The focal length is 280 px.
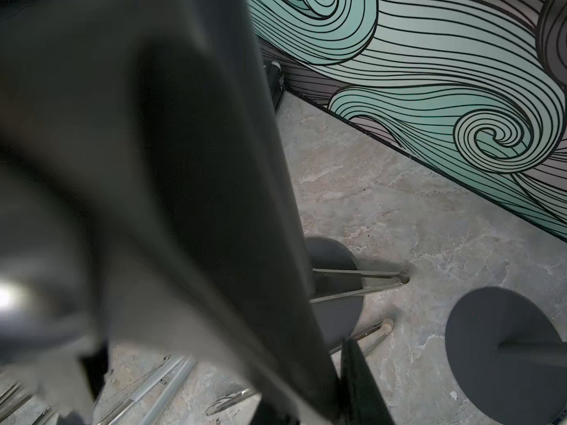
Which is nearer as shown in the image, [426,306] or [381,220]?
[426,306]

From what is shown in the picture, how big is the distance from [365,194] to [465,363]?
24.7 cm

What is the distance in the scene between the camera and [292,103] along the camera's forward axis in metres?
0.534

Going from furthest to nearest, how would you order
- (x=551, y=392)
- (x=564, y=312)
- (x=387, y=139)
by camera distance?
(x=387, y=139) > (x=564, y=312) > (x=551, y=392)

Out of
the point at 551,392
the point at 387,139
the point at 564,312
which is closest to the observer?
the point at 551,392

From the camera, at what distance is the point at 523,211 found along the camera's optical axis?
1.267ft

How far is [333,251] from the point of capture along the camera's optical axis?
40.5cm

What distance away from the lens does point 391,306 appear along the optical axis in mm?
364

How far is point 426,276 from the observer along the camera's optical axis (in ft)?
1.225

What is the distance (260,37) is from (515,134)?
0.462 meters

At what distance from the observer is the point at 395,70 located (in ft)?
1.247

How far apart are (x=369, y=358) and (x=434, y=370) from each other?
0.256 feet

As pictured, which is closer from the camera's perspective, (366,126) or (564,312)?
(564,312)

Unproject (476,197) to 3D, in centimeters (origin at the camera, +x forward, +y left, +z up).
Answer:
(40.3, -30.7, 2.2)

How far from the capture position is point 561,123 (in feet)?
0.925

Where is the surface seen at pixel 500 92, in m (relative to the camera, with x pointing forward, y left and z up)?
(0.304, -0.269, 0.138)

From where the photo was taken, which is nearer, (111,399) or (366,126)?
(111,399)

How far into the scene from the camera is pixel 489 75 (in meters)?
0.300

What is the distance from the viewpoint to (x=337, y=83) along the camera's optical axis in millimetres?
474

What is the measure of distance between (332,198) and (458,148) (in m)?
0.209

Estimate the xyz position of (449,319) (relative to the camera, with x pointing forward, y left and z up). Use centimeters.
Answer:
(34.8, -22.1, -13.2)

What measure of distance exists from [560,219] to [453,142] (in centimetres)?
18.2

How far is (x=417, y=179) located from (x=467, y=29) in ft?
0.680
